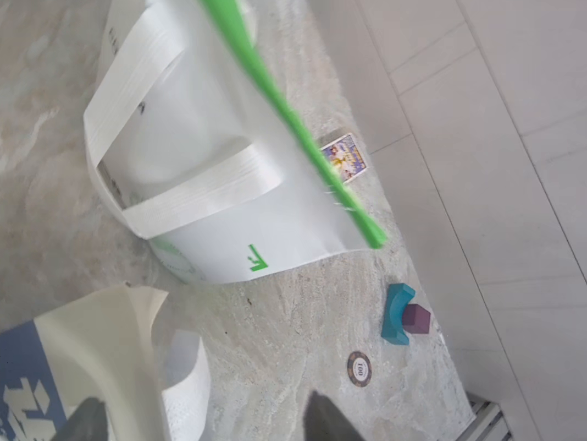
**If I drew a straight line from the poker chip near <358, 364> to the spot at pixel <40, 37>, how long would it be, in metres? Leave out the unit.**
0.528

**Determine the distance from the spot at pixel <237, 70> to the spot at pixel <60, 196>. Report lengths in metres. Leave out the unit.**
0.259

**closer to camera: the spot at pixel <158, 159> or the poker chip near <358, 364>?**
spot at pixel <158, 159>

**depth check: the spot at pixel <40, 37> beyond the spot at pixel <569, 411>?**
No

